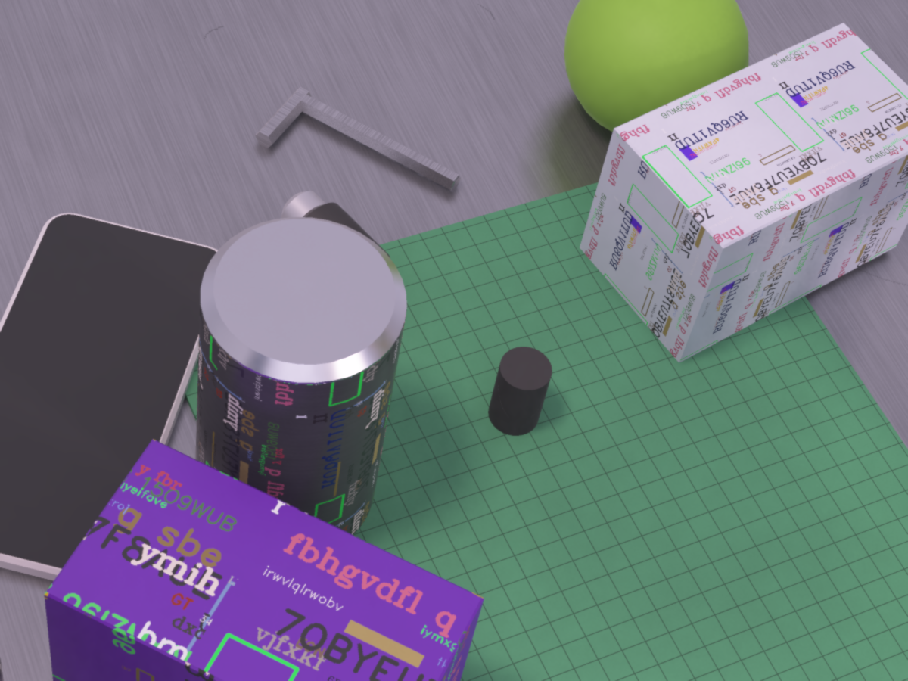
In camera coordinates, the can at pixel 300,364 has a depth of 592 mm.
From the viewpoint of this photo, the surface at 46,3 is 837 mm away.
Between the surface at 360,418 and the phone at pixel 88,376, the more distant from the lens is the phone at pixel 88,376.
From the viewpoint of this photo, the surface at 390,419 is 730 mm away.
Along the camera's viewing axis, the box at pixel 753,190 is 720 mm out.
